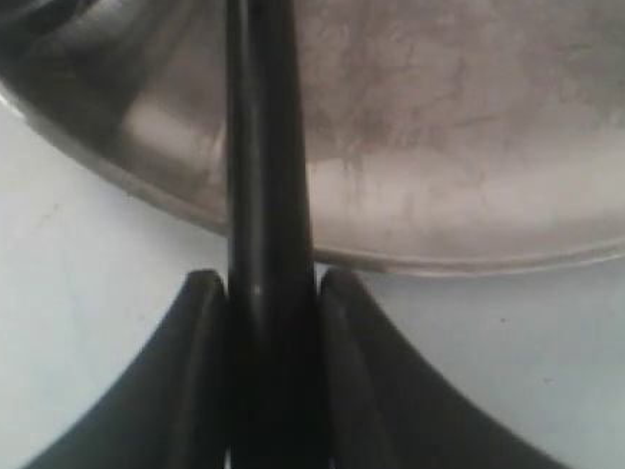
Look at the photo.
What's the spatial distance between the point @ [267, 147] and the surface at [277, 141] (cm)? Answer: Best guess: 0.2 centimeters.
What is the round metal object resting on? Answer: a pale, whitish surface
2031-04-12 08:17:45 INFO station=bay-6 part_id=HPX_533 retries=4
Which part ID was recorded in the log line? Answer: The recorded part ID is HPX_533.
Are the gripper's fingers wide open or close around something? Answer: They are close around a black, rod-like object.
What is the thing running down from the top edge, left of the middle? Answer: a long black rod, perhaps a handle
